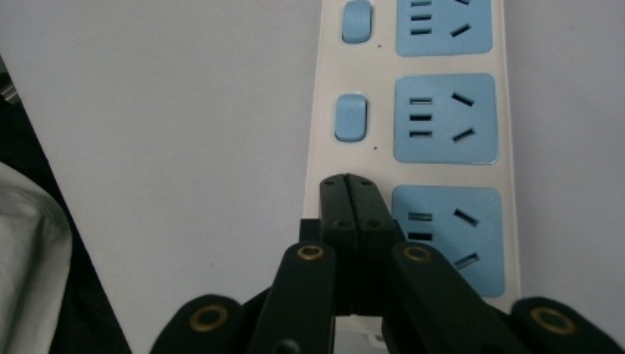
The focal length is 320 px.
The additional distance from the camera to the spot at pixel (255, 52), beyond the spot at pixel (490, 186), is 67 mm.
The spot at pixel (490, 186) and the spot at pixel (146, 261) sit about 152 mm from each other.
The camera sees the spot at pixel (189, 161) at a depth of 163 mm.
